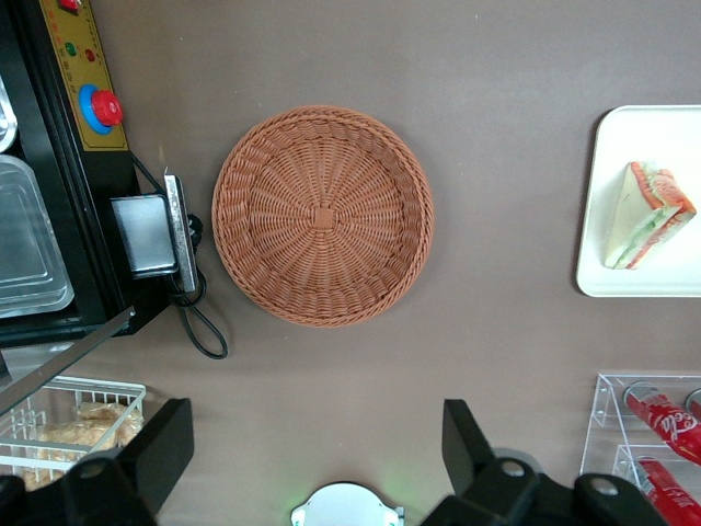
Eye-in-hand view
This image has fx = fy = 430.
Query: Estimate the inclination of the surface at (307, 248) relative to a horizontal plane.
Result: 2 degrees
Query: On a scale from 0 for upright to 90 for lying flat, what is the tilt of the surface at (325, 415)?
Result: 90 degrees
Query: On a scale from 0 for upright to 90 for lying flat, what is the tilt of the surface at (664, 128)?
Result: 89 degrees
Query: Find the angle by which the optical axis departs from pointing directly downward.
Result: 15 degrees
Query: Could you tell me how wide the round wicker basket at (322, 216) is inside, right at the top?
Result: 10.7 inches
